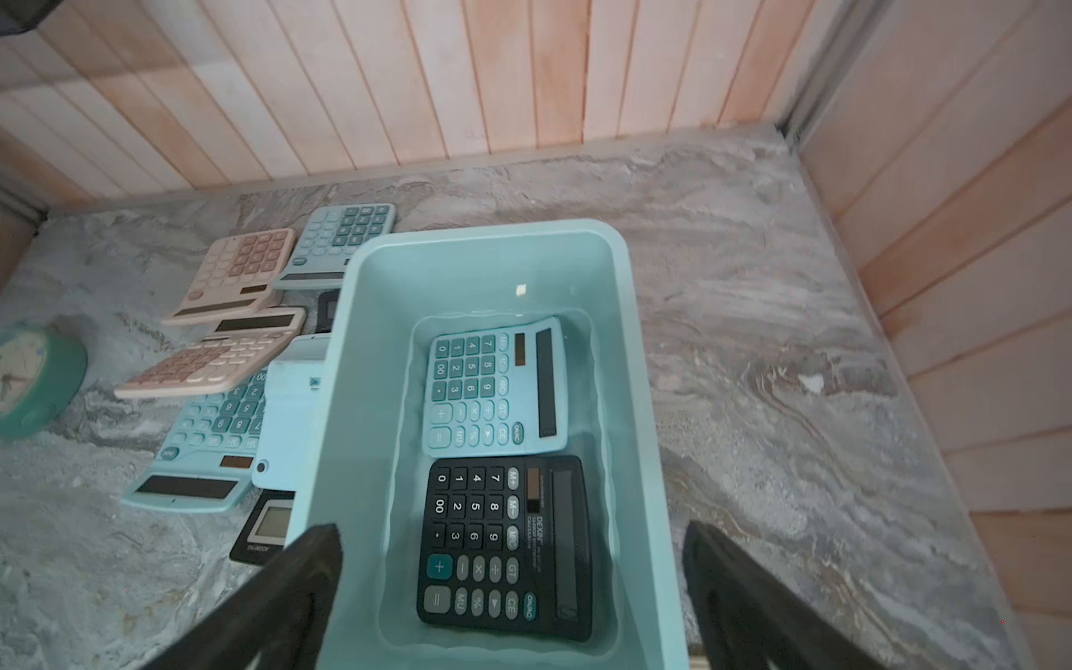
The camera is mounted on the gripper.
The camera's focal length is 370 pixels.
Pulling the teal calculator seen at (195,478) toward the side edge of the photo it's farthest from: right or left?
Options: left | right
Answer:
right
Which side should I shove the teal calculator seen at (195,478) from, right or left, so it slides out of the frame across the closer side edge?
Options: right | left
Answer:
right
